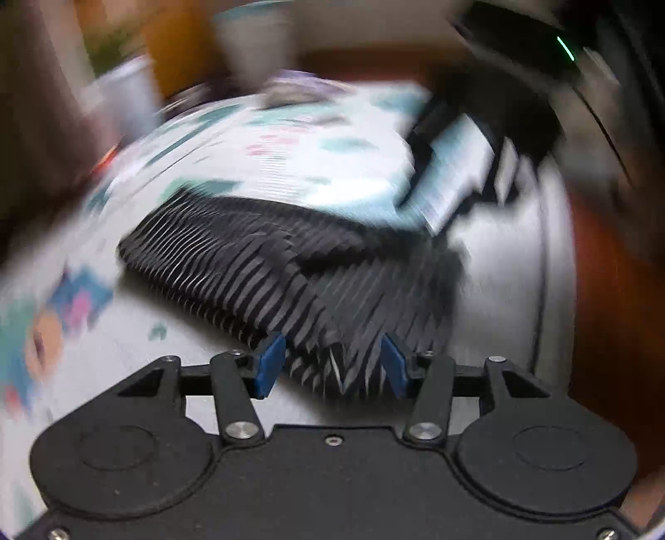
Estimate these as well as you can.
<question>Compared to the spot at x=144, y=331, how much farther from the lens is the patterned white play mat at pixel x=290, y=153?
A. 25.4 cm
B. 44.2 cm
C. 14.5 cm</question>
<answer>A.</answer>
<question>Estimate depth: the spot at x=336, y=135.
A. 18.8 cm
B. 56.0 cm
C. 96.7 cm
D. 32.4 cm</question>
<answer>B.</answer>
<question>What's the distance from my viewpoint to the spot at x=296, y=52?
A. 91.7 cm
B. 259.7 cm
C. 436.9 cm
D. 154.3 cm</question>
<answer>D.</answer>
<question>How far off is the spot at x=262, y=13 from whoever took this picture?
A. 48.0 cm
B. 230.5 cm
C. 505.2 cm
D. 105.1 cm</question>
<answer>D.</answer>
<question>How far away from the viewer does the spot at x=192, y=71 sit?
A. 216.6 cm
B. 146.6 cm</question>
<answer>B.</answer>
